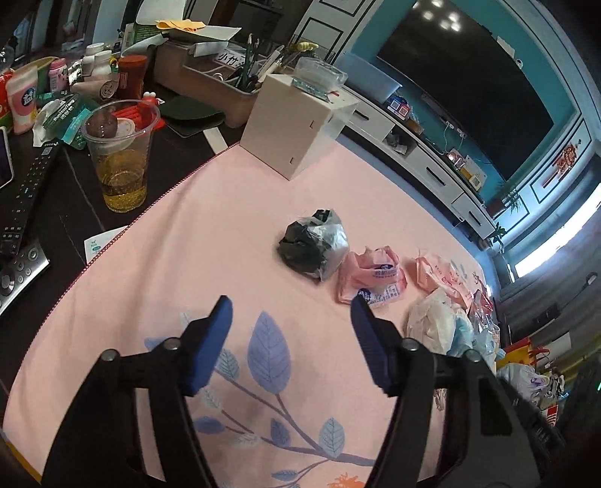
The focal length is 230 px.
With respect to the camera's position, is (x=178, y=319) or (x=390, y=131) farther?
(x=390, y=131)

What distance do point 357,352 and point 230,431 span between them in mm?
143

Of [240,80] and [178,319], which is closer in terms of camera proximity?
[178,319]

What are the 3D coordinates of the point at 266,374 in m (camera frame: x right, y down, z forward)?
(-0.020, 0.107, 0.164)

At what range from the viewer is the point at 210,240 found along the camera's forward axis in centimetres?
21.0

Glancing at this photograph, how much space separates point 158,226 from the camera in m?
0.192

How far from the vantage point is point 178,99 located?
30.4 cm

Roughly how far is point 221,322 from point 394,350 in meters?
0.074

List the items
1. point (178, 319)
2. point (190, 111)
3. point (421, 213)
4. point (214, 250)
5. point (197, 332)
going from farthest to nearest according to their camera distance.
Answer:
point (421, 213) → point (190, 111) → point (214, 250) → point (178, 319) → point (197, 332)

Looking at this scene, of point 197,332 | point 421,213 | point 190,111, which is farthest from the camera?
point 421,213

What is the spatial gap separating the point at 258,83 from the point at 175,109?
137 millimetres

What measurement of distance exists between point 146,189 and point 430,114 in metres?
2.106

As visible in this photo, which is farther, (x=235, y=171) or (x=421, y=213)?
(x=421, y=213)

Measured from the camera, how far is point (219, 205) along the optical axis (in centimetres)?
23.8

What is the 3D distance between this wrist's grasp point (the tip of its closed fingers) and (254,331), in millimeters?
71

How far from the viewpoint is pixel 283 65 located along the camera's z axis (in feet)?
0.988

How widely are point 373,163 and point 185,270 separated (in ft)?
5.641

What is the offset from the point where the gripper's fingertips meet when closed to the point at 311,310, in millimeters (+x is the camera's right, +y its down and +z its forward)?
(20, 32, 85)

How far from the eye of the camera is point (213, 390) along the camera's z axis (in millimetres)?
138

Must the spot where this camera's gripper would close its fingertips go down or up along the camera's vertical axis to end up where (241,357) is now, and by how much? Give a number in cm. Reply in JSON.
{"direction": "down", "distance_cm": 5.7}

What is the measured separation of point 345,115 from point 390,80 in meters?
1.514

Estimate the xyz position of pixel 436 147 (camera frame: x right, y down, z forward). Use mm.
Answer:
(1219, -790, 1548)

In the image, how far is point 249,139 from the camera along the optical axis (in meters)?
0.300

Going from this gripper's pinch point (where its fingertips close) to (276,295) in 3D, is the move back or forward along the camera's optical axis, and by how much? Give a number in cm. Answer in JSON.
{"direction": "forward", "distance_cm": 7.8}

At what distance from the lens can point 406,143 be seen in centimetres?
155.6

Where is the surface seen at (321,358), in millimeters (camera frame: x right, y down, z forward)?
(27, 107, 191)

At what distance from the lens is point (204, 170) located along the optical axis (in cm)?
25.6
